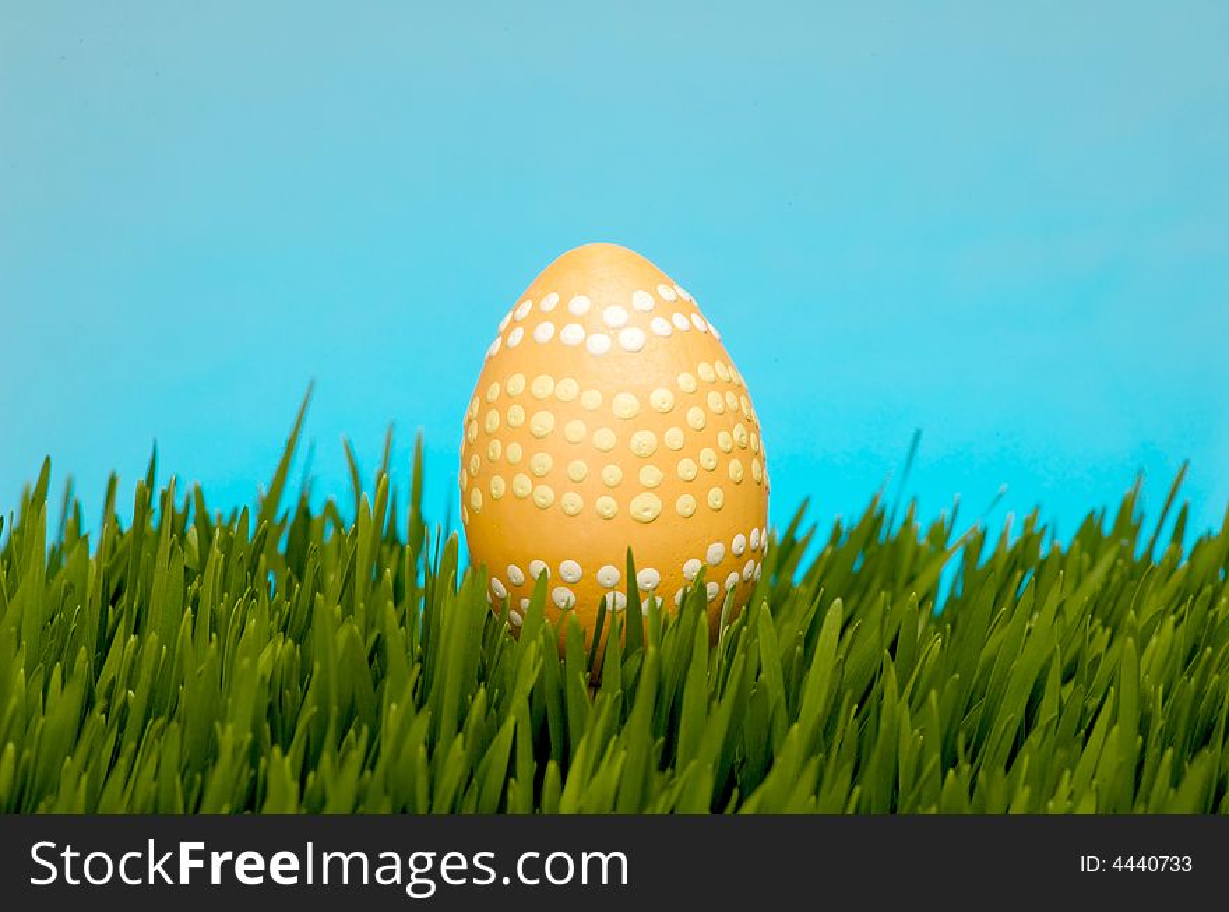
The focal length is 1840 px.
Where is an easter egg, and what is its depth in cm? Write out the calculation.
Position in the image: (613, 446)
Edge pixels: (588, 245), (624, 608)
Apparent size = √((624 − 588)² + (608 − 245)²) = 365 px
Real size ≈ 5.2 cm
Distance from the camera = focal length × real size / apparent size = 1840 × 5.2 / 365 = 26.2 cm
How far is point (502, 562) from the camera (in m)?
0.266
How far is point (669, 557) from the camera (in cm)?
26.2
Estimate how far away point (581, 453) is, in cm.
25.9
